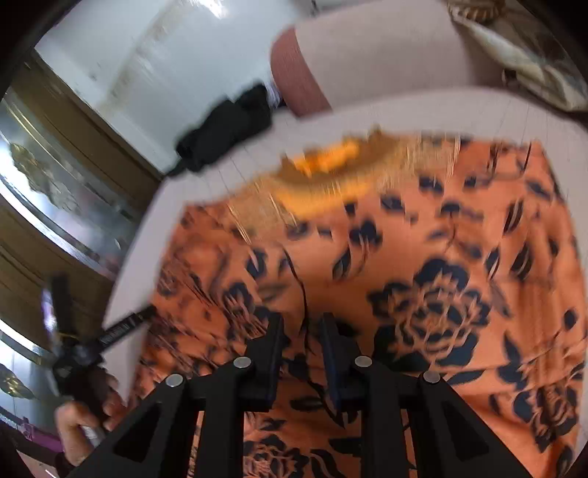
Question: Straight-line distance, point (129, 286) to point (378, 330)?
A. 20.2 inches
B. 14.3 inches
C. 28.4 inches
D. 10.2 inches
Answer: A

Question: Please compare point (378, 330) and point (341, 261) and say which is nearer to the camera.
A. point (378, 330)
B. point (341, 261)
Answer: A

Question: How big is the depth gap between point (282, 394) and point (347, 439)?
A. 1.4 inches
B. 5.7 inches
C. 2.2 inches
D. 3.6 inches
Answer: A

Question: What's the camera's distance to point (129, 286)?
A. 15.9 inches
B. 7.4 inches
C. 1.6 inches
D. 3.4 inches
Answer: A

Question: Can you tell how far point (308, 123) is from the camera?
A. 8.9 inches
B. 14.7 inches
Answer: B

Question: Between point (308, 123) and point (341, 261), how far is it?
A. 62.9 inches
B. 13.3 inches
C. 29.0 inches
D. 6.1 inches
Answer: B

Question: please estimate depth for point (462, 118)
A. 7.8 inches
B. 16.6 inches
C. 3.6 inches
D. 35.5 inches
Answer: A

Question: In the actual world, point (282, 394) is how far from point (462, 118)?
A. 14.7 inches
B. 27.3 inches
C. 7.9 inches
Answer: A

